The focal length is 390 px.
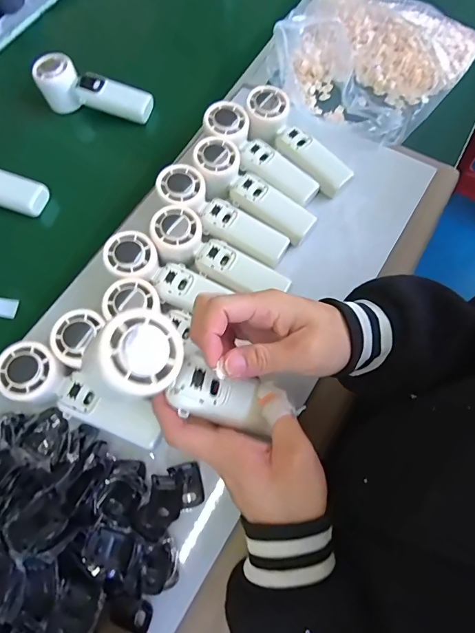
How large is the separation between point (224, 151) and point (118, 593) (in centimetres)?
45.9

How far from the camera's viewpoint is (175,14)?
2.970 feet

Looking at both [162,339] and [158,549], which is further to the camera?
[158,549]

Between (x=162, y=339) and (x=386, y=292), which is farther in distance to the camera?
(x=386, y=292)

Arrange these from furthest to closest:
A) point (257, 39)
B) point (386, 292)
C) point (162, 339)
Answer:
point (257, 39)
point (386, 292)
point (162, 339)

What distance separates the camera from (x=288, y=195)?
1.535 ft

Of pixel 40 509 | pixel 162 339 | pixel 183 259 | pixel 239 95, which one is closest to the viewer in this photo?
pixel 162 339

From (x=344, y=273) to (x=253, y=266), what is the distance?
0.105 m

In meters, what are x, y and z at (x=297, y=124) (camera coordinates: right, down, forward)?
(0.077, -0.245, 0.500)

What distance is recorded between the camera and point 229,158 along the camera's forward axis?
0.458 m

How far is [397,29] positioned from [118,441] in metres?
0.684

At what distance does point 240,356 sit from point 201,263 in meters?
0.185

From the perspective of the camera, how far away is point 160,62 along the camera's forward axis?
93.9 cm

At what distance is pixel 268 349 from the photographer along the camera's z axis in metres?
0.270

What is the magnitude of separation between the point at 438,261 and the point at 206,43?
101.4cm

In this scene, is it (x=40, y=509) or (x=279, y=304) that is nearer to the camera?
(x=279, y=304)

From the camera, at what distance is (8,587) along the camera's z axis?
31.0 cm

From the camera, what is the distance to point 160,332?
0.259 meters

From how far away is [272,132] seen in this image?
1.613 feet

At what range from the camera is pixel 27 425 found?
0.386 metres

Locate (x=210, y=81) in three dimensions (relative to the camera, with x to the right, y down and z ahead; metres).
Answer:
(-0.071, -0.616, 1.024)

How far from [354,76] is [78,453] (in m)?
0.612

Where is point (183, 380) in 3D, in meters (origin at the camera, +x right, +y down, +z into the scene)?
(-0.038, 0.045, 0.277)
